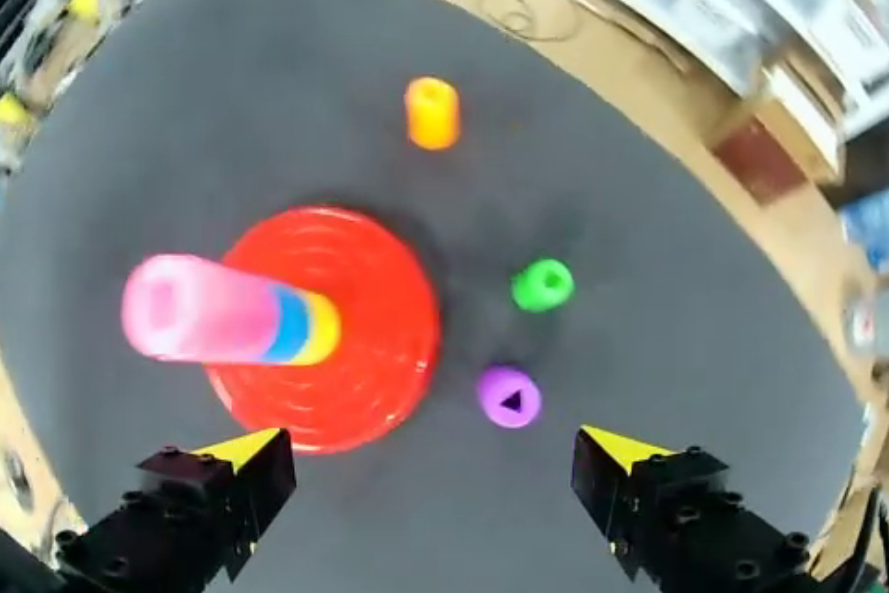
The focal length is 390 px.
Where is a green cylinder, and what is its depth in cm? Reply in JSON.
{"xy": [545, 286], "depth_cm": 23.4}
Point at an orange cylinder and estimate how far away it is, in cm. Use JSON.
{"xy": [434, 104], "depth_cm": 23.5}
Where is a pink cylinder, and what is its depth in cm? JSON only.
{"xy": [191, 310], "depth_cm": 10.7}
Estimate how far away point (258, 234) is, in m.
0.251
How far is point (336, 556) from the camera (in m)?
0.248
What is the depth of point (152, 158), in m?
0.287
